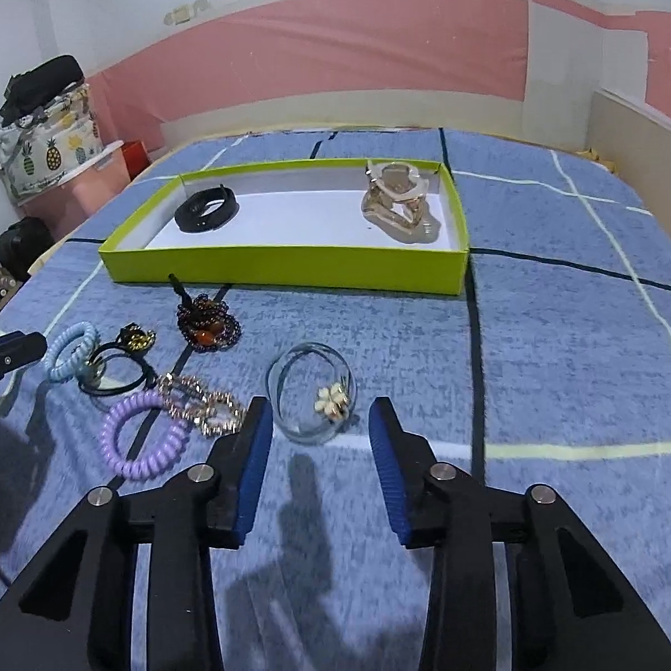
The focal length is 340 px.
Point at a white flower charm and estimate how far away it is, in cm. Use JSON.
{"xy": [331, 401], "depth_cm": 14.7}
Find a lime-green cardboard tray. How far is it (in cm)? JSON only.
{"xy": [414, 268], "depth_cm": 19.3}
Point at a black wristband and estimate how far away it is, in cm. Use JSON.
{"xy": [188, 216], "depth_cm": 30.1}
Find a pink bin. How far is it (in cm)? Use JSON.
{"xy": [102, 178], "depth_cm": 116.7}
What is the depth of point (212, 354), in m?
0.190
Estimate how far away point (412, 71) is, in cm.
104.2
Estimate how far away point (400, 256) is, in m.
0.189
